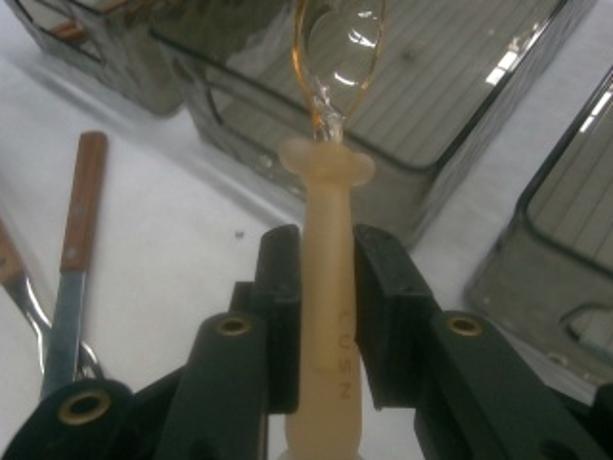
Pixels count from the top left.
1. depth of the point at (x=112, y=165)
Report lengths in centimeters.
roughly 25.5 centimeters
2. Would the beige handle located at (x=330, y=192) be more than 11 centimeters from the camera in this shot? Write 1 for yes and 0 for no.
0
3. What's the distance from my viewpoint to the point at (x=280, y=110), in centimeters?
roughly 17.1 centimeters
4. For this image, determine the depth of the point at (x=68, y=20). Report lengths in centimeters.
roughly 24.4 centimeters
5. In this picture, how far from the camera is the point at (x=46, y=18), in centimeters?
roughly 25.7 centimeters
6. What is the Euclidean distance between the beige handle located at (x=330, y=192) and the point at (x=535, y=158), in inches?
roughly 7.7 inches
